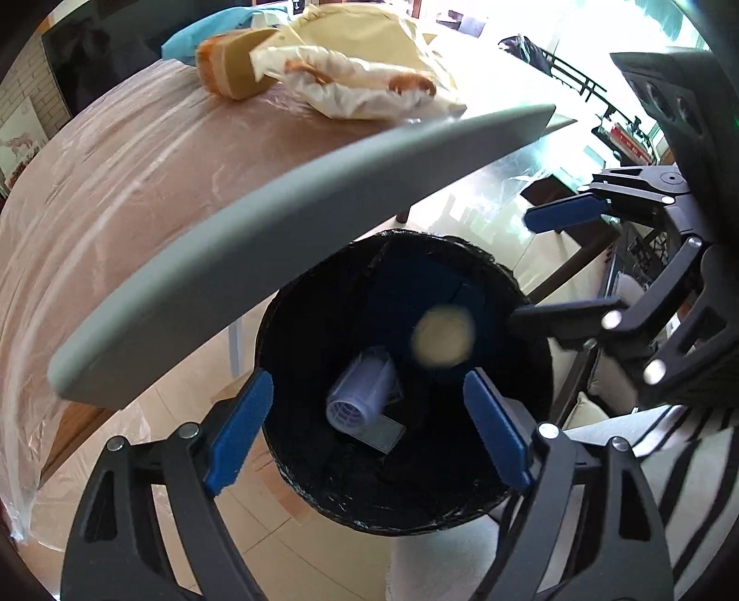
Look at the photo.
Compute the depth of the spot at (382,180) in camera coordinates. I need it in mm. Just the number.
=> 90
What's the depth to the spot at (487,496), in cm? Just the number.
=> 15.8
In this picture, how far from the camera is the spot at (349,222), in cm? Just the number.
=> 9.7
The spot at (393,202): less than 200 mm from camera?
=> yes
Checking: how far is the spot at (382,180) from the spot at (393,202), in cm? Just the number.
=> 1.7
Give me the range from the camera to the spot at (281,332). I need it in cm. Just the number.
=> 18.9
